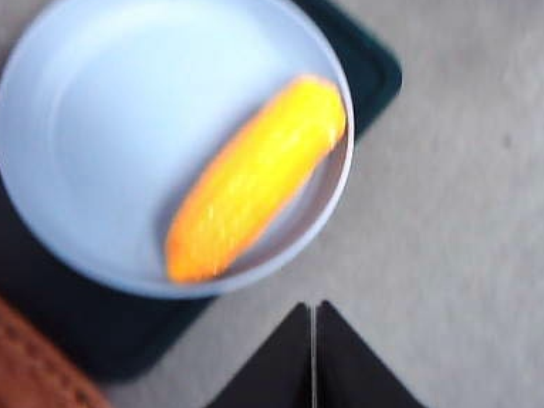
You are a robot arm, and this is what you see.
Which of these is closer to the viewer: the spot at (257, 176) or the light-blue plate at (121, 94)?
Answer:
the spot at (257, 176)
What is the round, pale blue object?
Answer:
It is a shallow plate or dish with a raised rim.
whether pixel (514, 46) is farther from the viewer than pixel (272, 387)
Reply YES or NO.
Answer:
YES
Which of pixel (502, 195) and pixel (80, 333) is the camera farther from?
Answer:
pixel (502, 195)
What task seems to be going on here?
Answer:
Probably picking up or placing a food-like item.
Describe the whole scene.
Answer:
A long yellow-orange item that looks like a piece of food lies in a round light-blue dish, which sits over a dark, flat object with rounded corners on a grey surface. A brown, stitched, leather-like object shows in the lower left corner, and the dark tips of a gripper show at the bottom edge. The picture is somewhat blurry.
